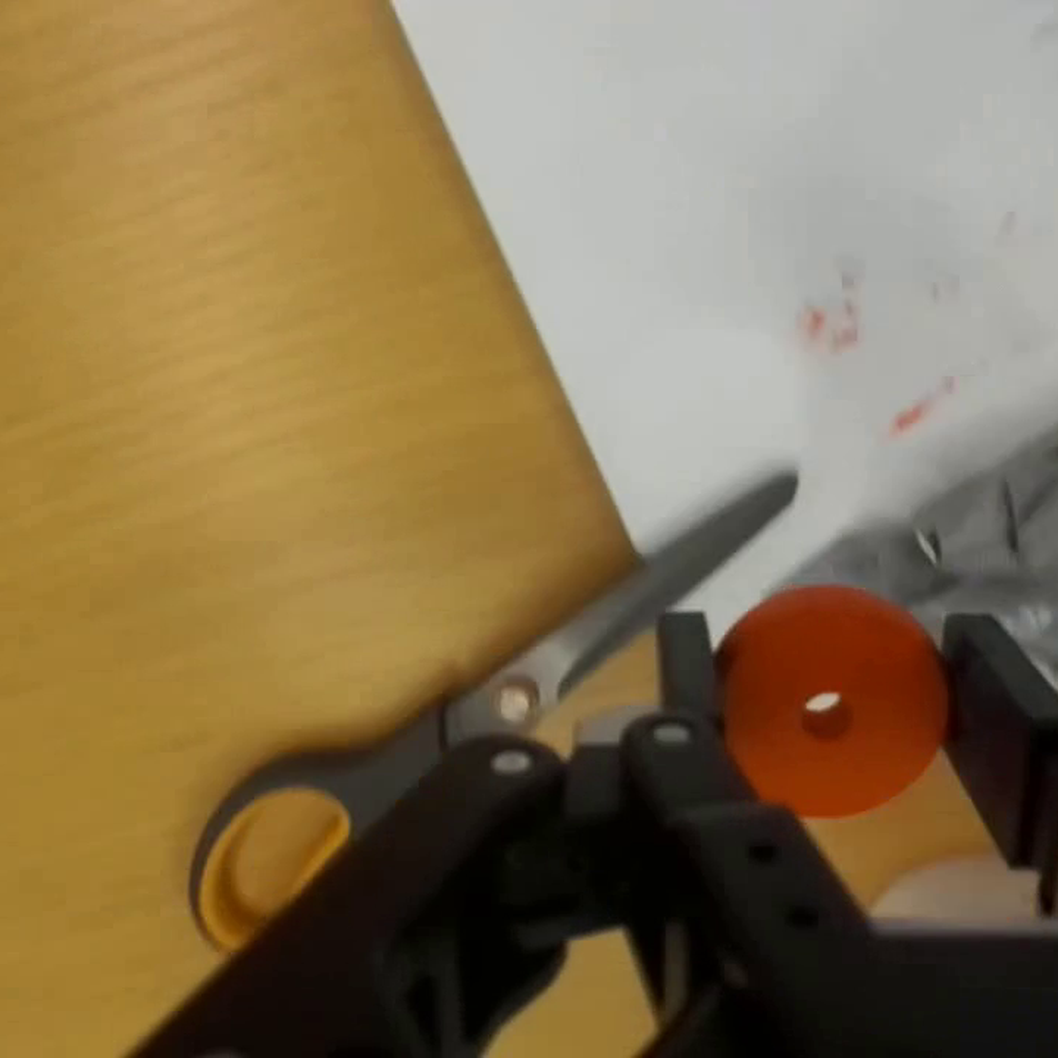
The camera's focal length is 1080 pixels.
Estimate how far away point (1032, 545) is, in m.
0.22
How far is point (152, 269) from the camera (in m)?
0.22
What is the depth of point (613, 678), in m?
0.26
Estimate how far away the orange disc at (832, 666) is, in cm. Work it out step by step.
Real size ≈ 3.6 cm
Opposite edges: (827, 585), (842, 817)
Size in the image = √((842 − 827)² + (817 − 585)²) = 232 px
Distance = focal length × real size / size in the image = 1080 × 3.6 / 232 = 16.8 cm
